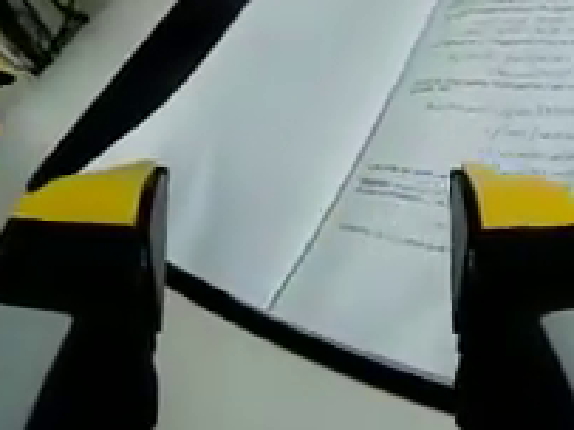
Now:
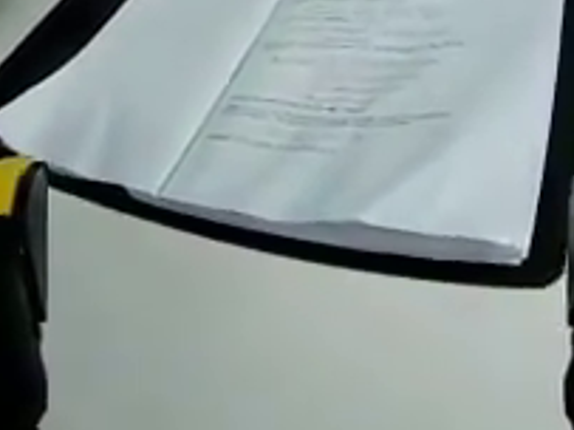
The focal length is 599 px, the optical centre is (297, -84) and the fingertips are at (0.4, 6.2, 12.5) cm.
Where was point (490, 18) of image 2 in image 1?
out of view
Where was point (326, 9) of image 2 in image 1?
[497, 27]
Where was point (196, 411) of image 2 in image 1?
out of view
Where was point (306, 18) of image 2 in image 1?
[470, 41]
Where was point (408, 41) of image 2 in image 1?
out of view
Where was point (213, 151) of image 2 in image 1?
[349, 246]
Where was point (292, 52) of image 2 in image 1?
[455, 93]
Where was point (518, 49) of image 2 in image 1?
out of view
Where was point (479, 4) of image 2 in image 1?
out of view
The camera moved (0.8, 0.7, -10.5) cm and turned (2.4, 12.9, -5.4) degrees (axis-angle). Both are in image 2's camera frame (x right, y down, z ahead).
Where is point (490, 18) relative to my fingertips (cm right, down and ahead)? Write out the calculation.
Match in image 1: out of view, so can't triangulate
Depth ≈ 30.9 cm
Right of the camera ≈ 10.4 cm
Down from the camera ≈ 5.5 cm
Offset = (right, down, depth) − fingertips = (10.4, 5.5, 30.9) − (0.4, 6.2, 12.5) = (10.0, -0.7, 18.4) cm
Between the fingers? no
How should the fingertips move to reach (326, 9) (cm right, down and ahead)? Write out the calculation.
Match in image 1: (497, 27)
Lens distortion: too large to triangulate
Depth ≈ 37.6 cm
Right of the camera = (x − centre x) × depth / focal length = (326 − 297) × 37.6 / 599 = 1.8 cm
Down from the camera = (y − centre y) × depth / focal length = (9 − (-84)) × 37.6 / 599 = 5.8 cm
Offset = (right, down, depth) − fingertips = (1.8, 5.8, 37.6) − (0.4, 6.2, 12.5) = (1.4, -0.4, 25.1) cm
Between the fingers? no
